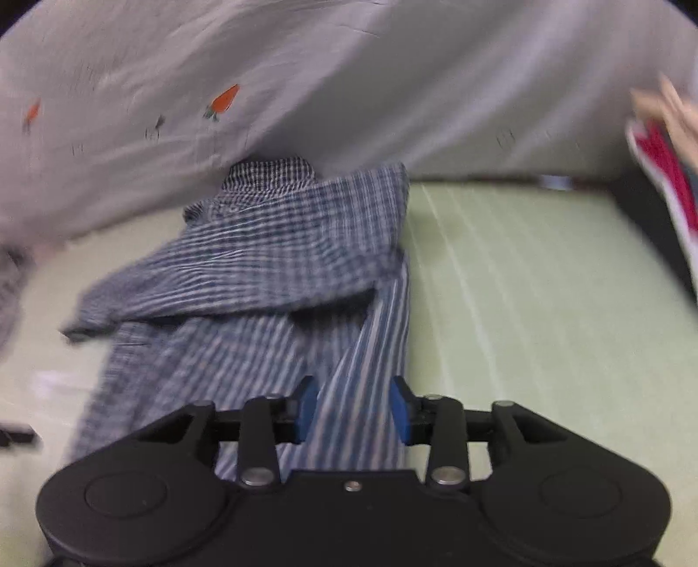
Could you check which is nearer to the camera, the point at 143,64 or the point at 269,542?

the point at 269,542

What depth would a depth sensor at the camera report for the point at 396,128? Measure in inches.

15.4 inches

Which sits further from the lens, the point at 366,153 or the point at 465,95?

the point at 366,153

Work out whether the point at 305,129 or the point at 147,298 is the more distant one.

the point at 305,129

